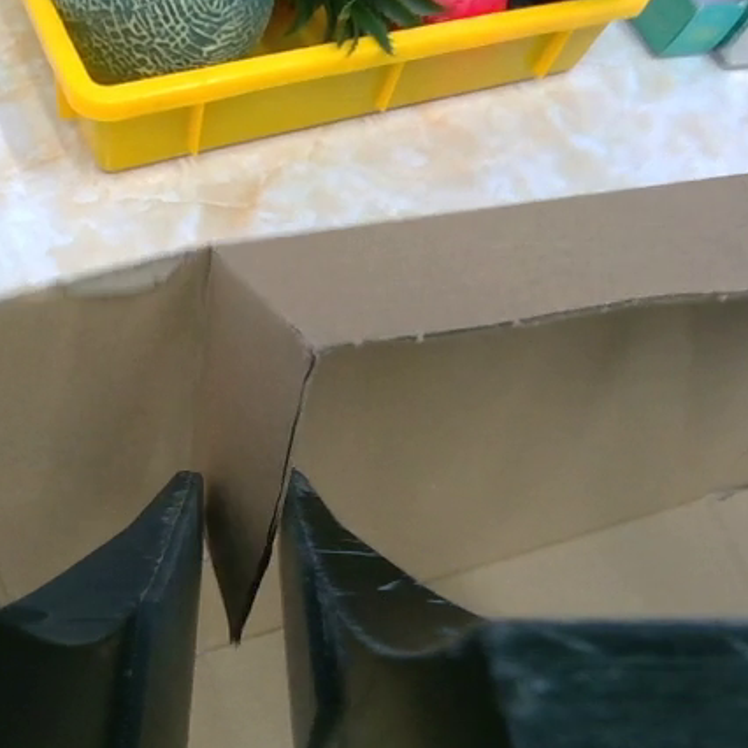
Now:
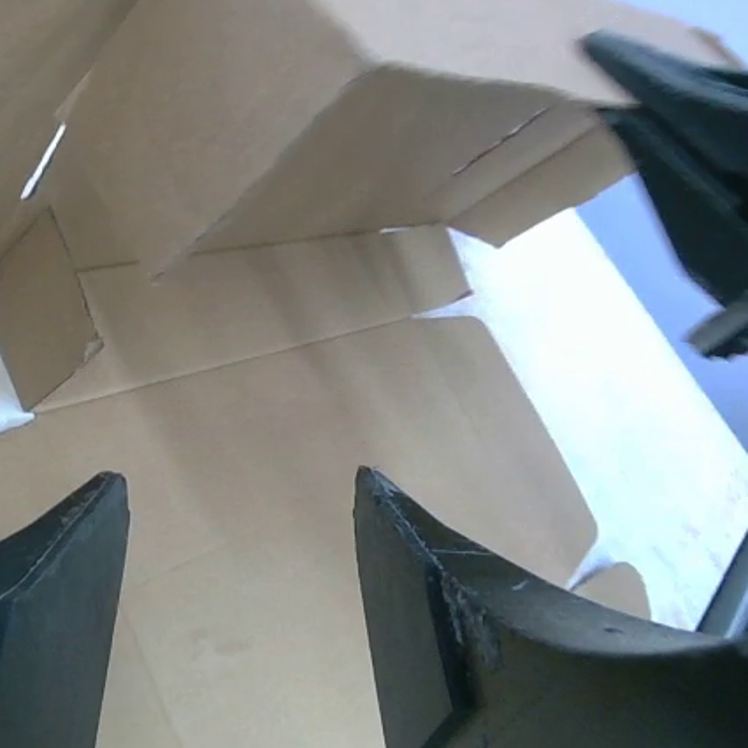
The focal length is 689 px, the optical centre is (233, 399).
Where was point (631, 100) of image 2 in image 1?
moved
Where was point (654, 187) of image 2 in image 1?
moved
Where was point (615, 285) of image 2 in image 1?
out of view
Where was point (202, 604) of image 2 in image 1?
hidden
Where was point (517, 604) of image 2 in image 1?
on the gripper
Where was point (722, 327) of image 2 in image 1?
out of view
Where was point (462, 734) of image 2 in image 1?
on the gripper
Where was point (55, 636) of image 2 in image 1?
on the gripper
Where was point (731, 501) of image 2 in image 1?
out of view
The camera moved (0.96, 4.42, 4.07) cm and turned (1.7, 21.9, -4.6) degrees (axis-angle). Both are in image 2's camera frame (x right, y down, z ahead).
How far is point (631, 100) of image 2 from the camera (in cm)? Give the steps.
In image 1: it moved, so can't triangulate
Estimated depth ≈ 19.2 cm
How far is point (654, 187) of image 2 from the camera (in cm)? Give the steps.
In image 1: it moved, so can't triangulate
Estimated depth ≈ 20.0 cm
